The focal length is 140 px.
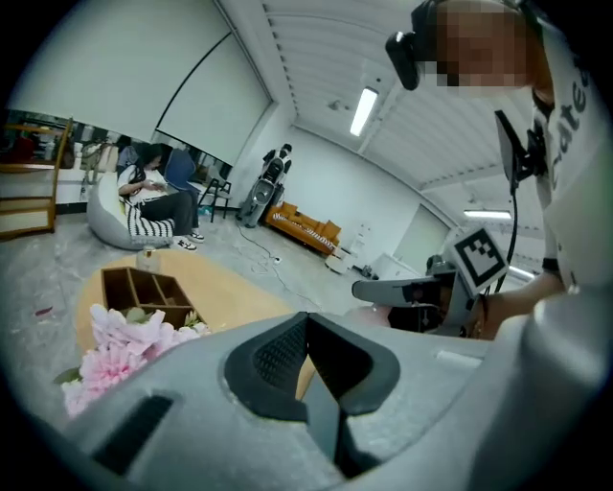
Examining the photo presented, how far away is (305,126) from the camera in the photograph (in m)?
3.201

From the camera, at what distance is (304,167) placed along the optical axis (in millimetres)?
3511

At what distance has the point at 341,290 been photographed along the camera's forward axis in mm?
2113

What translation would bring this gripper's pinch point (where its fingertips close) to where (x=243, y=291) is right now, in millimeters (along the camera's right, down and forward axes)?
(-224, 117, 349)

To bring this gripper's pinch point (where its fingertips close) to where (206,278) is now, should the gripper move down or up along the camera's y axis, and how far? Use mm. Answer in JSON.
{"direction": "down", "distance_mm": 68}

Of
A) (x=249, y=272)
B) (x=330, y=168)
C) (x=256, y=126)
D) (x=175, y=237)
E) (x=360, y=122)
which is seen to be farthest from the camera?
(x=330, y=168)

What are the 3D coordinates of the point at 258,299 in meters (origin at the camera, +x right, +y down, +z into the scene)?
(-0.165, 0.198, 0.458)

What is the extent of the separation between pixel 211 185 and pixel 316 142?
2908 mm

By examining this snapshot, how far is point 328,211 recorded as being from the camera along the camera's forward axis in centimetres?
365.2

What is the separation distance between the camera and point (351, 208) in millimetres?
3592

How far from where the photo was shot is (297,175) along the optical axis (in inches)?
140.04

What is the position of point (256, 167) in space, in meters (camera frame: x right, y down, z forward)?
(-1.166, -1.716, 3.036)

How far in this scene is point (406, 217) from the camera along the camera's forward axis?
3510 mm

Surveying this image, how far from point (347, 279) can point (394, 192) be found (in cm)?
268.1

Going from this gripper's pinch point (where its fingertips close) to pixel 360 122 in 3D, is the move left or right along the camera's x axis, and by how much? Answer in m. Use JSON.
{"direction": "right", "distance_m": 0.879}

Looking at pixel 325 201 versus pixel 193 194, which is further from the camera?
pixel 325 201

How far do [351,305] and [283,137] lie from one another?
13.261ft

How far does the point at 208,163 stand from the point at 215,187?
60.5 cm

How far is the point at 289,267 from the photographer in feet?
6.488

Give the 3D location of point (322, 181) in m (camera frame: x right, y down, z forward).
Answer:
(0.399, -1.534, 3.541)

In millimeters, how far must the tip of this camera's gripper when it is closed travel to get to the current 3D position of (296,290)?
1502

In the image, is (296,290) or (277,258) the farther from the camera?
(277,258)

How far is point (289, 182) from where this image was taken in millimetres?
3596

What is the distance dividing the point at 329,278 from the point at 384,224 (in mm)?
2377

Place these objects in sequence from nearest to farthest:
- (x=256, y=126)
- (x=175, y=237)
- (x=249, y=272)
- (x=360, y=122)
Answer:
(x=175, y=237) → (x=249, y=272) → (x=360, y=122) → (x=256, y=126)

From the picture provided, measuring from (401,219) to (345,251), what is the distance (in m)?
2.150

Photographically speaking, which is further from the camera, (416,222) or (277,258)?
(416,222)
